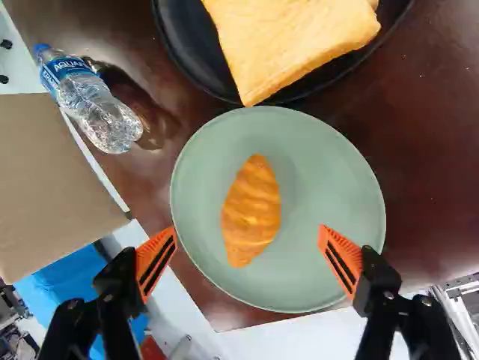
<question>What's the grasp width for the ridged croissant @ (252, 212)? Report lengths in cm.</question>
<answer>6.6 cm wide.</answer>
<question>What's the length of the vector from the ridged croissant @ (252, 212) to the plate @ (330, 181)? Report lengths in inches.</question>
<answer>About 3.4 in, straight-line.</answer>
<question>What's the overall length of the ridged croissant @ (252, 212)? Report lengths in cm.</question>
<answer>12.7 cm end to end.</answer>
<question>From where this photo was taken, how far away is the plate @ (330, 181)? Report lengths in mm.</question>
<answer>It's roughly 185 mm from the lens.</answer>
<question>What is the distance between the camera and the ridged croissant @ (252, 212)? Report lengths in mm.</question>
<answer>It's about 185 mm away.</answer>
